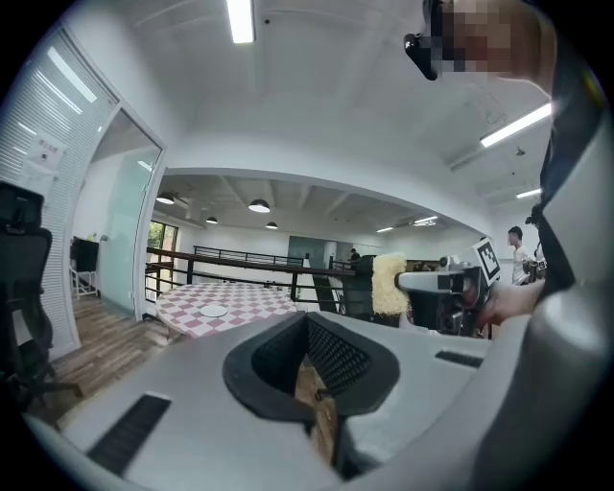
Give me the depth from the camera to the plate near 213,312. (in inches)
30.0
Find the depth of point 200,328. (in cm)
56.9
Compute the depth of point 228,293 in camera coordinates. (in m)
1.106
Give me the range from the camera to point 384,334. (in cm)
6.3
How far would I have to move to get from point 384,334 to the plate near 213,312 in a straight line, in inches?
39.7
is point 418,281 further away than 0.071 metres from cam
Yes
